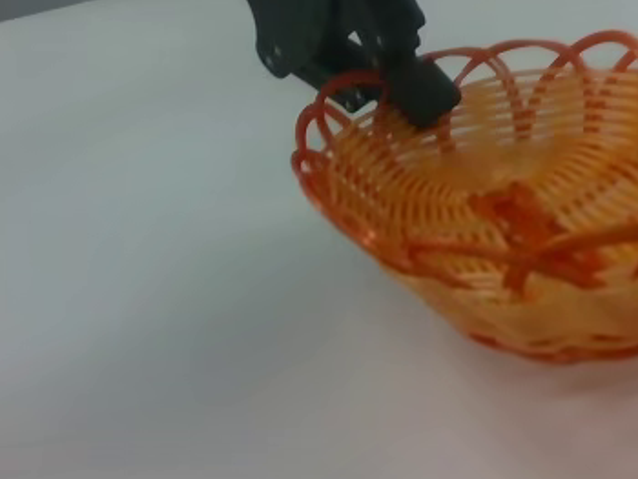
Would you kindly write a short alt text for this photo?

A dark gripper at the looped rim of an orange woven basket above a pale surface.

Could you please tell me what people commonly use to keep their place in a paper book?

A bookmark

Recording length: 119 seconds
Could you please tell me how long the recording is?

119 seconds

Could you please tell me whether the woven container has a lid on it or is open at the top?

It is open at the top, with no lid on it.

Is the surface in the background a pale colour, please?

Yes, it is pale.

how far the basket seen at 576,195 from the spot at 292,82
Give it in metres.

0.232 meters

